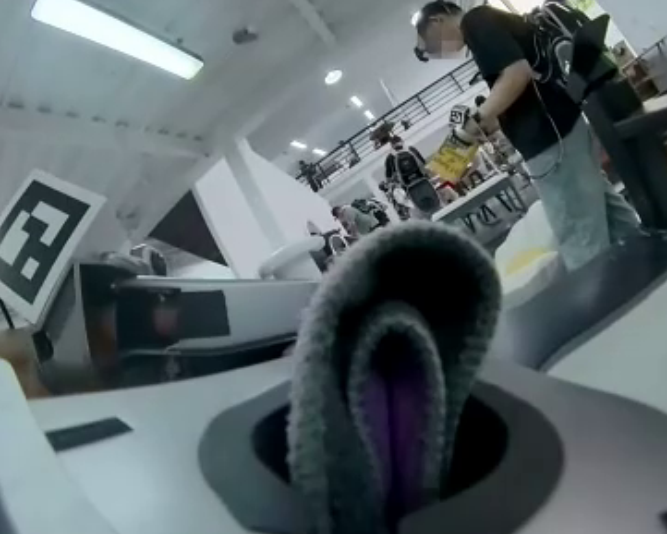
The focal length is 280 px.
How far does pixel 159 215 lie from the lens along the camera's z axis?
367.3cm

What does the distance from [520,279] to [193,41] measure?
9.448ft

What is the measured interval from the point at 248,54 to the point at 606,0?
4.738m

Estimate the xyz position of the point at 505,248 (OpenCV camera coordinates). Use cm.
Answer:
(123.7, -9.6, 178.6)

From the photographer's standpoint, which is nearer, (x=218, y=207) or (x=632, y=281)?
(x=632, y=281)

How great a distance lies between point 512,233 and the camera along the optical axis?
176.7cm

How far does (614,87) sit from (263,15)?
2.633 meters

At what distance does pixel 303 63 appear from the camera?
7.804 feet

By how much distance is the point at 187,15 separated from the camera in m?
1.450

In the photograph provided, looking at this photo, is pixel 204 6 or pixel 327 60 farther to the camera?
pixel 327 60

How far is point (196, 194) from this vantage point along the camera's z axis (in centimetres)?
349.5

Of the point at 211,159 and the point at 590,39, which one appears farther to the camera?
the point at 211,159

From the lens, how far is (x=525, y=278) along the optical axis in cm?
128.6

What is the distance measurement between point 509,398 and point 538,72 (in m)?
1.129

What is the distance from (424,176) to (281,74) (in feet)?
6.417

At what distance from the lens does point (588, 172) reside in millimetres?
719

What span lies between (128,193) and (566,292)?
13.841 ft

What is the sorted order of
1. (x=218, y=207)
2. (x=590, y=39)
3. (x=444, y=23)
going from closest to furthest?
(x=590, y=39)
(x=444, y=23)
(x=218, y=207)

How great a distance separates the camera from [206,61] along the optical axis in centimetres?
197.1

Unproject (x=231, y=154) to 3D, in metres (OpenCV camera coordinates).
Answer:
(-1.163, -1.199, 2.905)

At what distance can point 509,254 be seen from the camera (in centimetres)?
170.6

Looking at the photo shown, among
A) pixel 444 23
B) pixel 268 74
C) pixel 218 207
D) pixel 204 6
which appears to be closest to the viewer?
pixel 444 23

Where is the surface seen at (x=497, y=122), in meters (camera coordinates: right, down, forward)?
(0.621, -0.538, 0.845)
